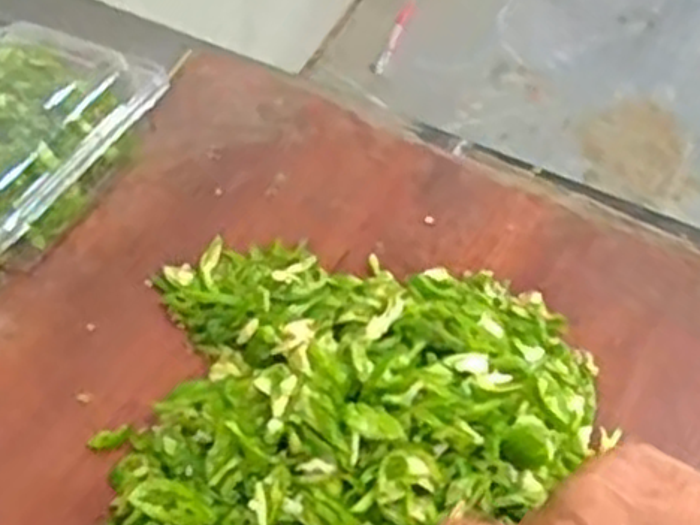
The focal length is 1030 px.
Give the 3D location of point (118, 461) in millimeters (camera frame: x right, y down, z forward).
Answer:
(-104, 90, 470)

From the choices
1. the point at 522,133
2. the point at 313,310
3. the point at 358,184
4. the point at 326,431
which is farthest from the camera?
the point at 522,133

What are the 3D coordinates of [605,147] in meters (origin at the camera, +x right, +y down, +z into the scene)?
(0.446, -0.201, 1.792)

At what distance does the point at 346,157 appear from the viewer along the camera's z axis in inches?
23.40

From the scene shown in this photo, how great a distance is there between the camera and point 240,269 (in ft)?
1.708

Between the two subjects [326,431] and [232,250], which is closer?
[326,431]

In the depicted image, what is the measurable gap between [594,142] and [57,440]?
4.792 ft

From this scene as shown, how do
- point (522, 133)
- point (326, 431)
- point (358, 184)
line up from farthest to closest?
point (522, 133) → point (358, 184) → point (326, 431)

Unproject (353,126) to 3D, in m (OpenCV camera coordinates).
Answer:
(0.002, -0.079, 0.606)

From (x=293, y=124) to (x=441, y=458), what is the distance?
0.775 feet

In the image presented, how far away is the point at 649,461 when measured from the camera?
0.355m

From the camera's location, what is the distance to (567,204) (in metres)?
0.576

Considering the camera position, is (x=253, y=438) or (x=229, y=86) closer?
(x=253, y=438)

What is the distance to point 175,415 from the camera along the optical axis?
464mm

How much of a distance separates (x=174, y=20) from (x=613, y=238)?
3.114ft

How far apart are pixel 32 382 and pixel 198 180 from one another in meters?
0.147

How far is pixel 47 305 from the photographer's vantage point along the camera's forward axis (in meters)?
0.524

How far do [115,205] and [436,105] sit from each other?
129.4cm

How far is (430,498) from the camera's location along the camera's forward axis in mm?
443

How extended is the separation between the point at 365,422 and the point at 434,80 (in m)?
1.445

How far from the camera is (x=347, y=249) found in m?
0.558

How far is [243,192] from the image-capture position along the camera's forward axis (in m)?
0.572

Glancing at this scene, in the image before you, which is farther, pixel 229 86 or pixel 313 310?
pixel 229 86
